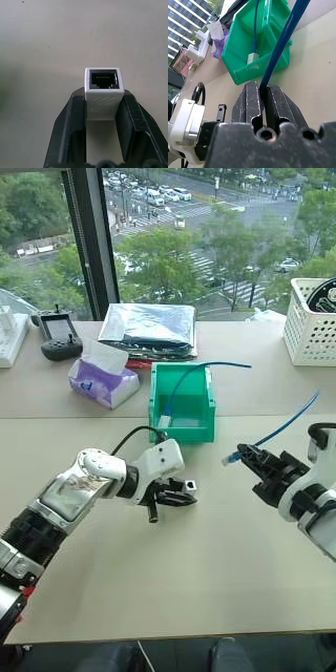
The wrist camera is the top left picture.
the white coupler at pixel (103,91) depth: 7 cm
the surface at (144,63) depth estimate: 12 cm
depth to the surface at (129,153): 7 cm
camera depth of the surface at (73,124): 6 cm
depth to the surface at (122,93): 7 cm
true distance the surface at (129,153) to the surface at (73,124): 3 cm
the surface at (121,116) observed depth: 8 cm
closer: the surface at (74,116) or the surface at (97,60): The surface at (74,116)
